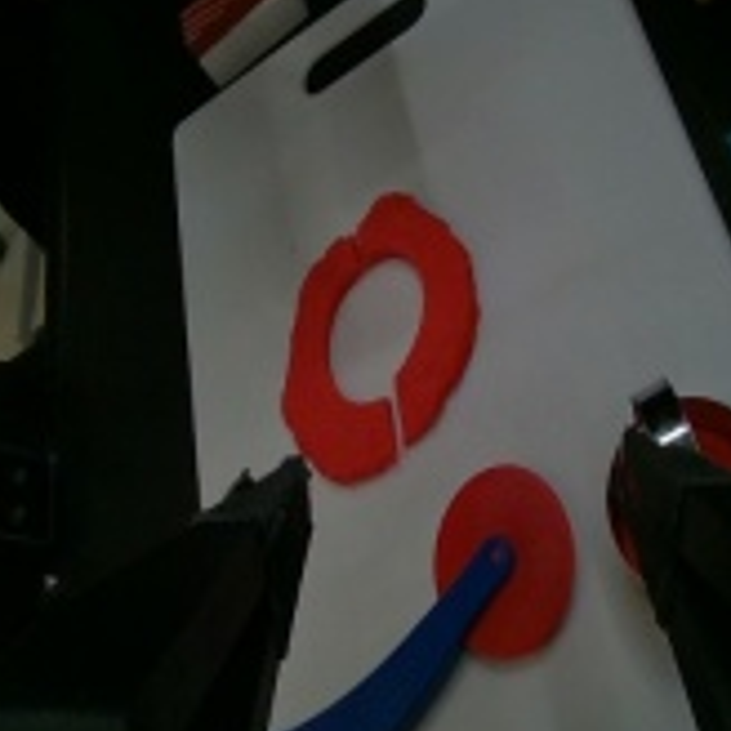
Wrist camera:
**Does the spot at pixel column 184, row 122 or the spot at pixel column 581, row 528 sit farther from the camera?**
The spot at pixel column 184, row 122

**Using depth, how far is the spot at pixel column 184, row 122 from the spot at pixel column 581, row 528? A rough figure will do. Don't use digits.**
Thirty-four centimetres

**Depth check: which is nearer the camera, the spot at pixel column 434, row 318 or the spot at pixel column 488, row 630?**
The spot at pixel column 488, row 630

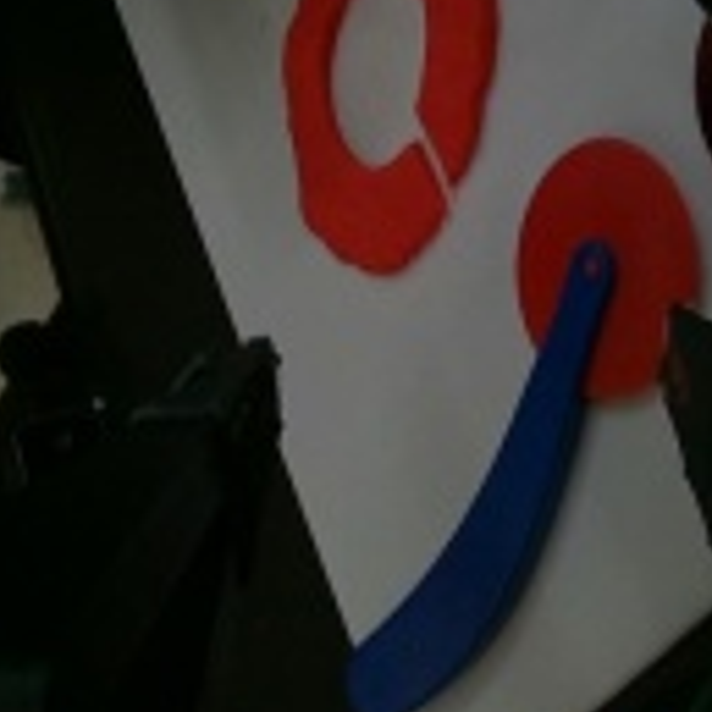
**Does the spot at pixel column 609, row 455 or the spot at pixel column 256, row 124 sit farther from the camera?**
The spot at pixel column 256, row 124

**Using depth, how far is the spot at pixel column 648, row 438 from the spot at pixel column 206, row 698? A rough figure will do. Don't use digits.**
Seventeen centimetres

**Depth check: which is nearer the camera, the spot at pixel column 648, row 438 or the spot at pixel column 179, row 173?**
The spot at pixel column 648, row 438

